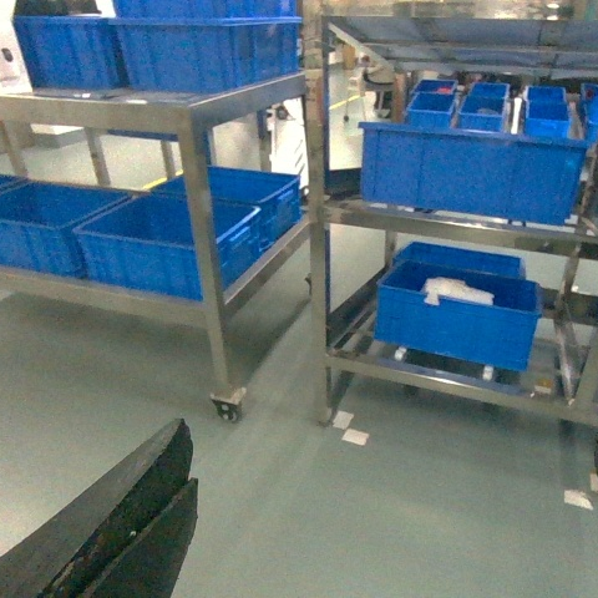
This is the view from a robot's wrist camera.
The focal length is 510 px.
[request] Imagine arms parked at each side of the frame. Which arm, left or right, would need to stretch less to reach the large blue crate at x=493, y=335?
[reply] right
[request] If this photo were flipped top-to-bottom, on which side of centre would the blue box at x=513, y=177 be: right or left?
[reply] right
